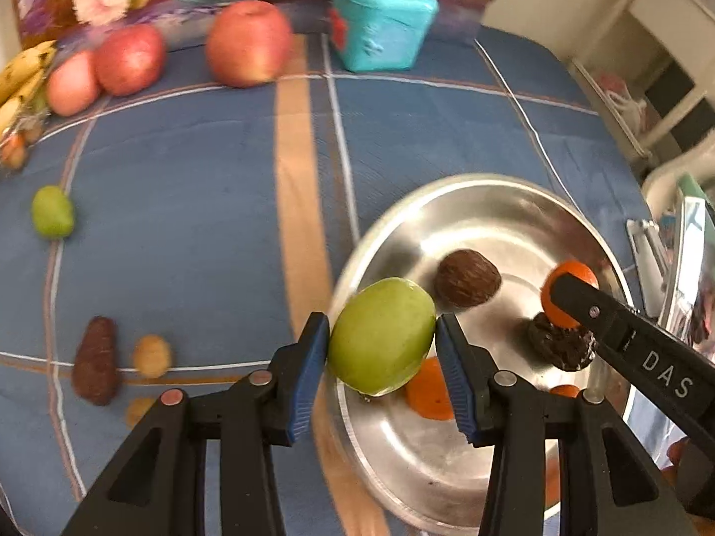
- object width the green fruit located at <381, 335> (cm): 3.8
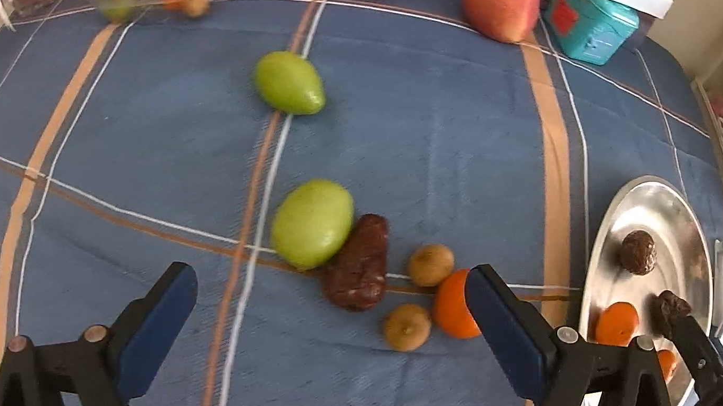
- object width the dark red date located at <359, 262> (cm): 3.1
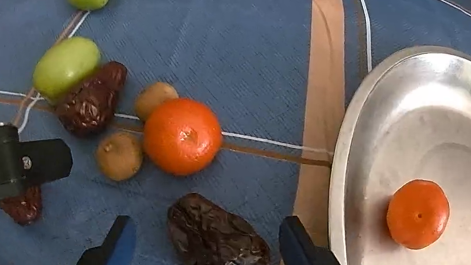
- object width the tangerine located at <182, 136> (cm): 4.0
